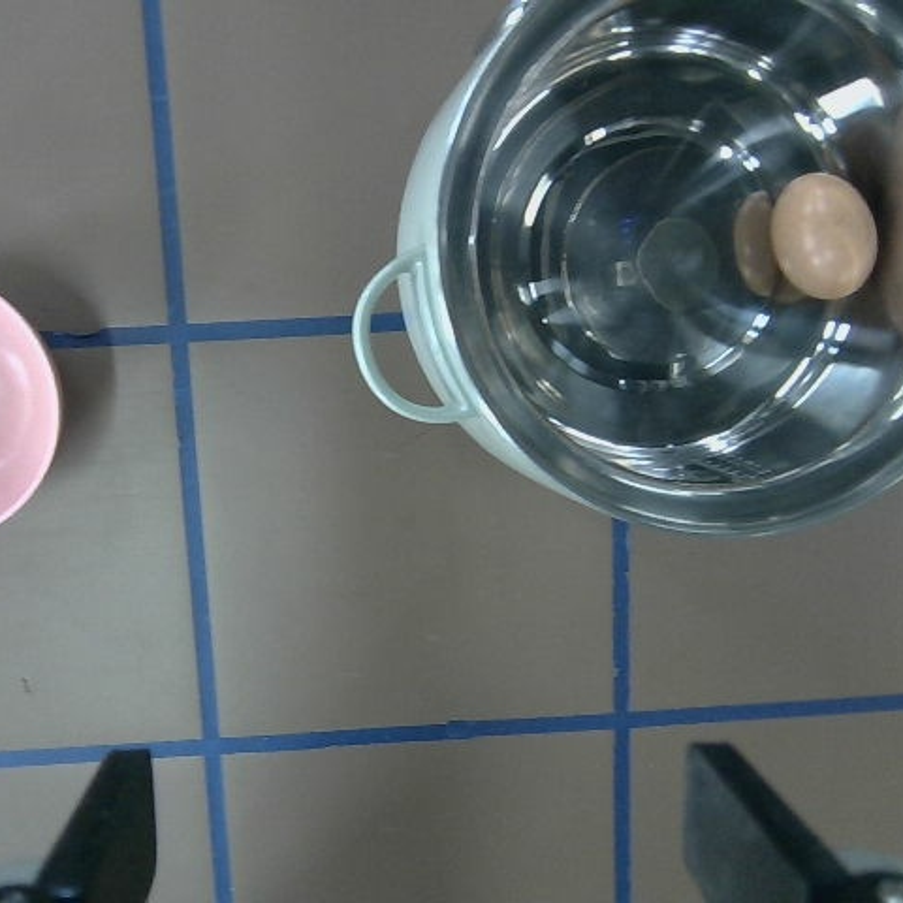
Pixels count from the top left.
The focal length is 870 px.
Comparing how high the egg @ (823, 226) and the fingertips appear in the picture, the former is higher.
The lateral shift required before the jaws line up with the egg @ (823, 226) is 20.4 centimetres to the right.
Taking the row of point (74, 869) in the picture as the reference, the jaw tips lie above it.
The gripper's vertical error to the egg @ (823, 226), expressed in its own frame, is 13.5 centimetres up.
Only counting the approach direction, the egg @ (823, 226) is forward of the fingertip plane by 24.7 centimetres.
